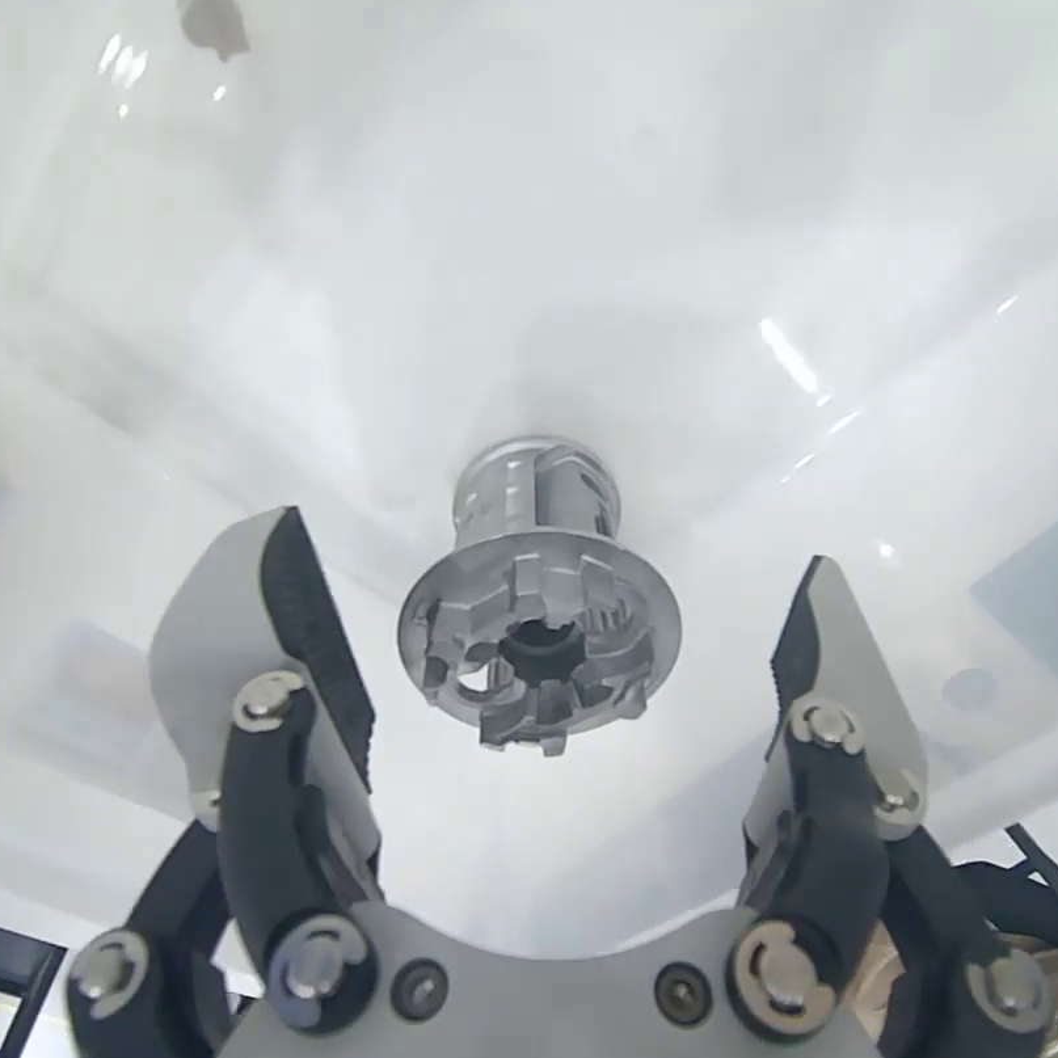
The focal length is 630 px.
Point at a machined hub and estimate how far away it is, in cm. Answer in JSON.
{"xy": [539, 632], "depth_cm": 11.0}
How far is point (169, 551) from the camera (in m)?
0.159
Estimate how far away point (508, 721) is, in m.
0.118
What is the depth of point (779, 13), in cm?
10.5
